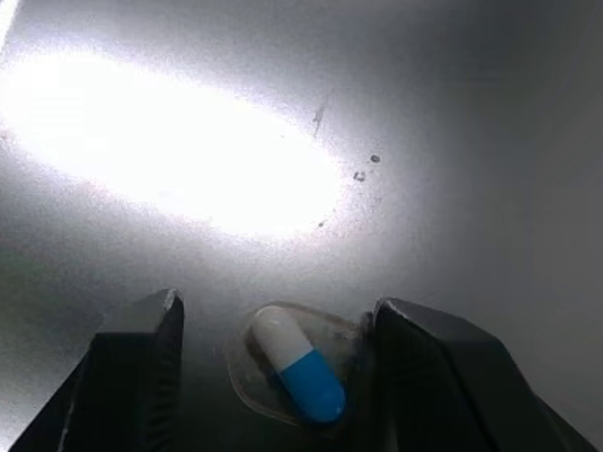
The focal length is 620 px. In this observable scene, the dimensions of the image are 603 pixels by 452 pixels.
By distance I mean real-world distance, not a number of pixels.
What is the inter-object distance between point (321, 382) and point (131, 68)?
2.56 inches

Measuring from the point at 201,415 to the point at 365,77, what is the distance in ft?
0.226

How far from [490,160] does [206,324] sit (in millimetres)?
62

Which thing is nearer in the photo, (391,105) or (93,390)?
(93,390)

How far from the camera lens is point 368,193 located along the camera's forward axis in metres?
0.113

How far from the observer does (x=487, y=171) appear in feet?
0.392

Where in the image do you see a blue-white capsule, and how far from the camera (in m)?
[297,366], 0.099 m

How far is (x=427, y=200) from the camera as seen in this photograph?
0.115 m

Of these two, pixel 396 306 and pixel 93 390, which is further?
pixel 396 306

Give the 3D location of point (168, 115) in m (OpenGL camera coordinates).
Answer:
(-0.024, 0.020, -0.110)

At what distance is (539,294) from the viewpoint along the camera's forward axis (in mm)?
114

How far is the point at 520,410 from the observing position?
0.066 metres

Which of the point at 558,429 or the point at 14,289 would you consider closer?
the point at 558,429

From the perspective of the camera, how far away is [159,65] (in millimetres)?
112

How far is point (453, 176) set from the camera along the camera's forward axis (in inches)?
4.64

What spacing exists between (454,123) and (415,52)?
0.63 inches

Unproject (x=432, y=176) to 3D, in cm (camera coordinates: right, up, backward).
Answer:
(2.4, 0.9, -11.7)

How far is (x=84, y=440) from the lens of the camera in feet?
0.196
